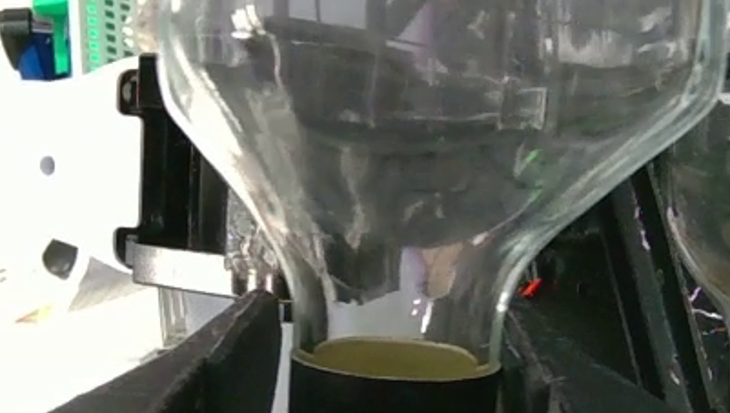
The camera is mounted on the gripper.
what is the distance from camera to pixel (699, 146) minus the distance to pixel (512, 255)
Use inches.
2.8 inches
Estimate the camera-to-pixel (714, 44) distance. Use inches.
3.8 inches
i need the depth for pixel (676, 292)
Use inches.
9.9 inches
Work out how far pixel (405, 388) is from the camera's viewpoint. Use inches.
4.1 inches
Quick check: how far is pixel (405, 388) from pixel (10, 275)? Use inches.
26.7 inches
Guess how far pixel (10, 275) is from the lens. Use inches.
27.7 inches
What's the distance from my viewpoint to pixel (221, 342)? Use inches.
4.5 inches
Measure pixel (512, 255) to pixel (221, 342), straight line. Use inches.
1.7 inches
